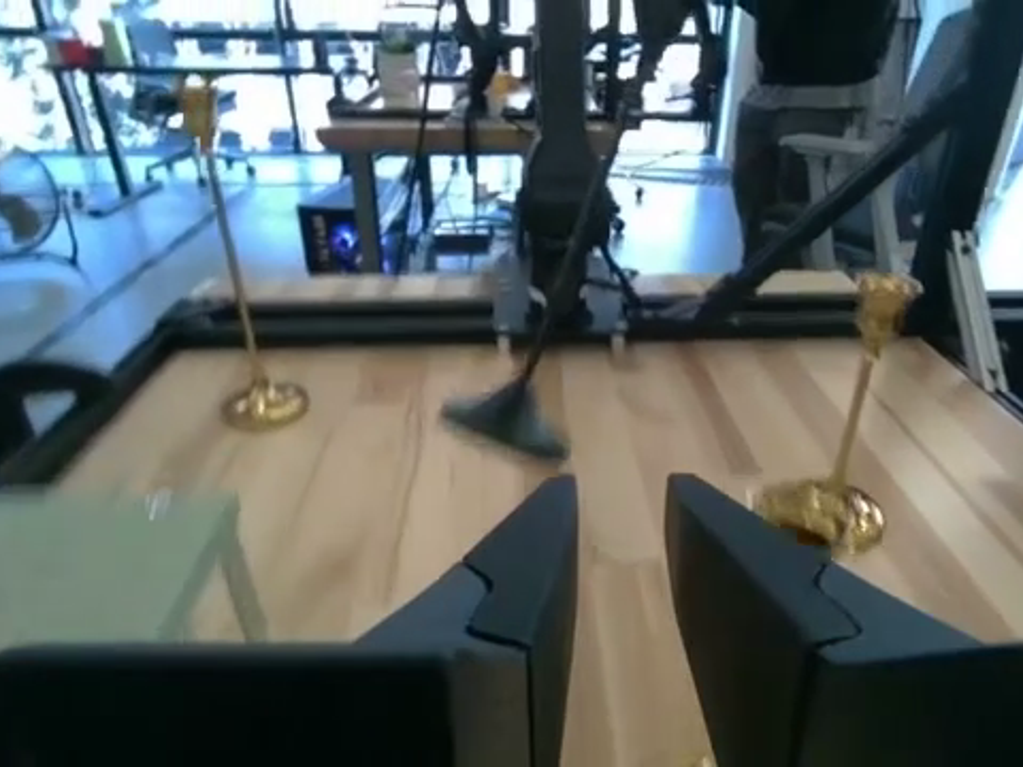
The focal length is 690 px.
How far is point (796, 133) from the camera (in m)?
2.039
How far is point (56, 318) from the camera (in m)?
2.736
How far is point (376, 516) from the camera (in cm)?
46.2
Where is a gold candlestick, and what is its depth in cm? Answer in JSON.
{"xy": [825, 510], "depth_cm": 45.3}
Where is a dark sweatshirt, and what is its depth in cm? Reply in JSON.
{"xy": [821, 35], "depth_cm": 186.1}
